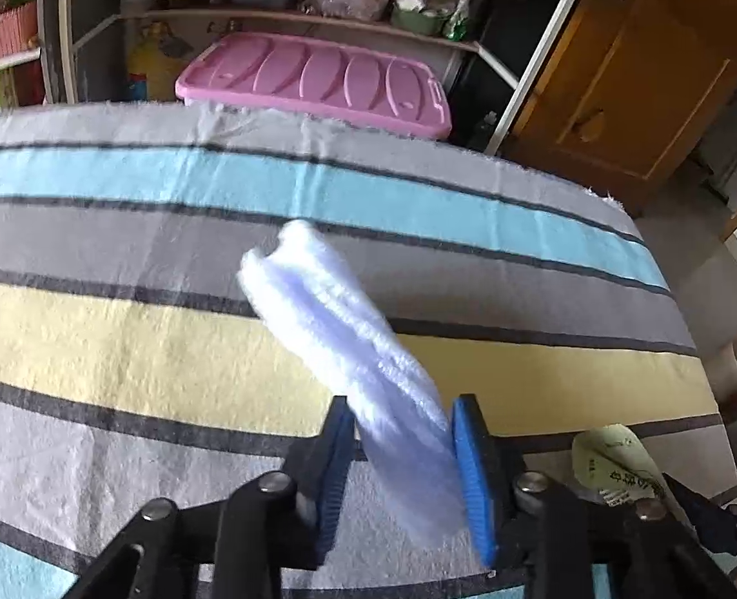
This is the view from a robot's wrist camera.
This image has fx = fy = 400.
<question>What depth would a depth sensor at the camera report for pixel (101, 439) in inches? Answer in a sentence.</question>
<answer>The camera is 4.2 inches from pixel (101, 439).</answer>
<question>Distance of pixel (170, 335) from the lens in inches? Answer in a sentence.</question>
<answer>That's 5.3 inches.</answer>
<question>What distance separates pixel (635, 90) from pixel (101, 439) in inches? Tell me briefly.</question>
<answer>52.9 inches or so.</answer>
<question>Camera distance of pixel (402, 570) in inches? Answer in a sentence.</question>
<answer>The camera is 4.2 inches from pixel (402, 570).</answer>
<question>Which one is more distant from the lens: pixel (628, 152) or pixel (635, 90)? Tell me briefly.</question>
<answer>Probably pixel (628, 152).</answer>
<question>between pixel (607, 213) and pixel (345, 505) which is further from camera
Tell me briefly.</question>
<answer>pixel (607, 213)</answer>
